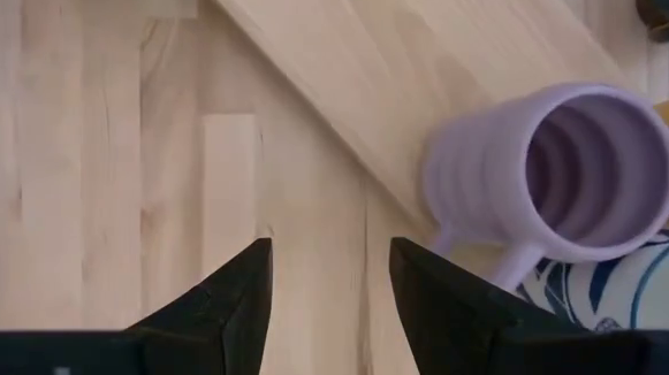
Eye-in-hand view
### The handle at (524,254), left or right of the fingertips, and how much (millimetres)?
Maybe 94mm right.

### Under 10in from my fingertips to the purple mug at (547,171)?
yep

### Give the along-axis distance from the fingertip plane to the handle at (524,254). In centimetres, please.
About 6cm.

